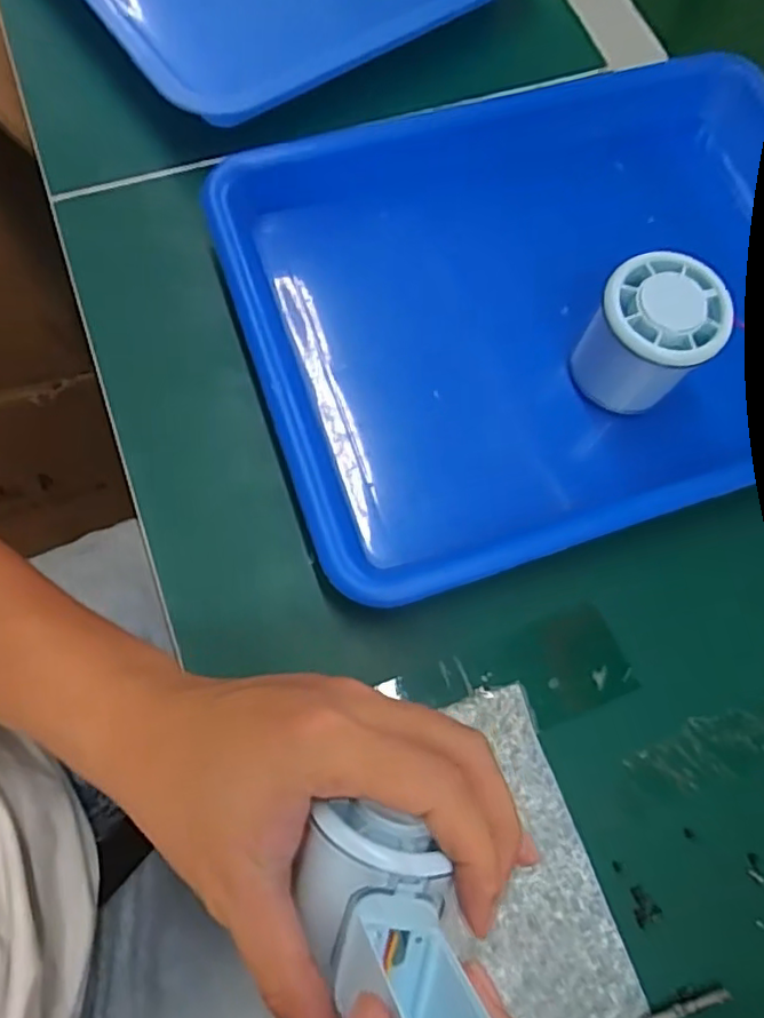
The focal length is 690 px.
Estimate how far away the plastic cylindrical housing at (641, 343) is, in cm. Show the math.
Edges: (574, 386), (715, 272)
Real size ≈ 8.8 cm
Size in pixels = sqrt((715 - 574)^2 + (386 - 272)^2) = 181 px
Depth = focal length * real size / size in pixels = 690 * 8.8 / 181 = 33.5 cm
